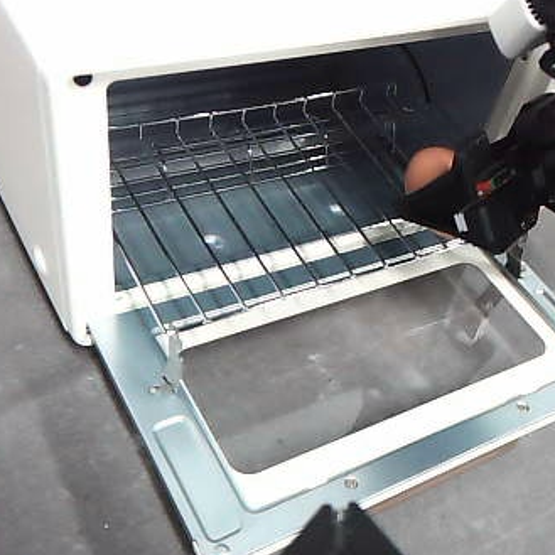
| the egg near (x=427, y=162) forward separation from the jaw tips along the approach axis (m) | 0.363 |
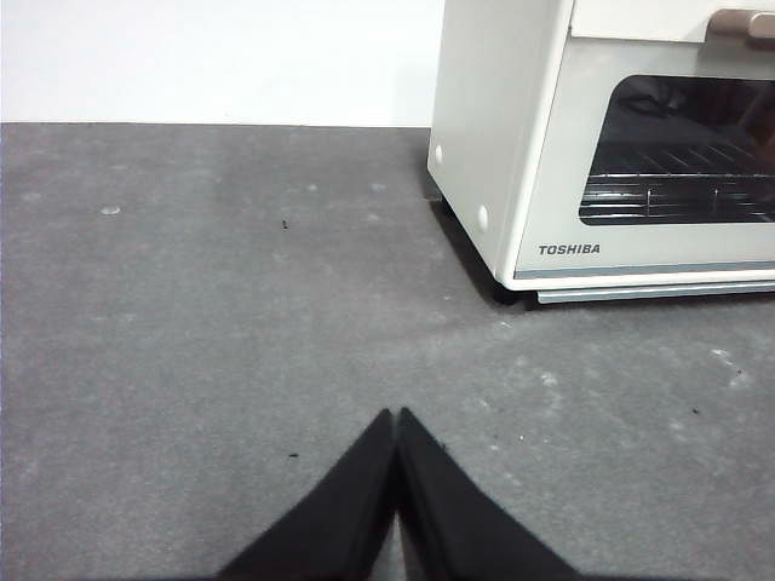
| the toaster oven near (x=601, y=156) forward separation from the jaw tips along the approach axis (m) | 0.212 |
